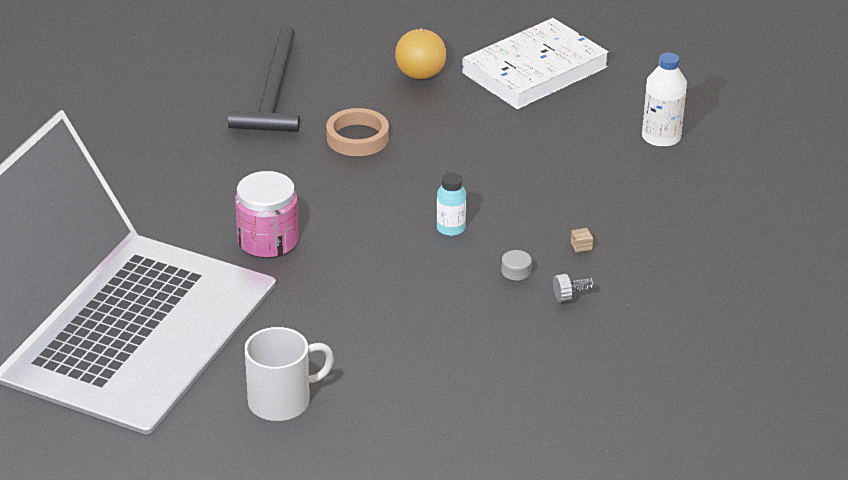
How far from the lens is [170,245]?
2874 millimetres

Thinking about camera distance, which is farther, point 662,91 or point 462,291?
point 662,91

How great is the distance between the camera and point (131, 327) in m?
2.73

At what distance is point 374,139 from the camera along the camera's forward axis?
3070mm

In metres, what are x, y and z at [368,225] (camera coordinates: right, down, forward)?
(-0.082, -0.021, 2.937)

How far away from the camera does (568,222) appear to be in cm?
294.8

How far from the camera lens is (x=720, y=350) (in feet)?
8.93

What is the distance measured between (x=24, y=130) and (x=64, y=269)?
16.97 inches

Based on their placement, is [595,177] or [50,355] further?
[595,177]

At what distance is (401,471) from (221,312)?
390 mm

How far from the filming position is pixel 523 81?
319.3 cm

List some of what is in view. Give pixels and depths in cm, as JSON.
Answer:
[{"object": "hammer", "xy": [270, 94], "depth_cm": 316.4}, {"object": "jar", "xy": [266, 214], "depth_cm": 282.2}]

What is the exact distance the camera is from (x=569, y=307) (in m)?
2.79

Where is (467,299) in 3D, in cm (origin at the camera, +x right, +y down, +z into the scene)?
(6.1, 8.4, 280.3)

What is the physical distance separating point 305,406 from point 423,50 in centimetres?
79.8

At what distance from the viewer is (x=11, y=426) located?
2587 mm

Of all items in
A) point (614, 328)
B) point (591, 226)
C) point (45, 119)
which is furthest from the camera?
point (45, 119)

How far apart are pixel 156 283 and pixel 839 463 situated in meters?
0.97
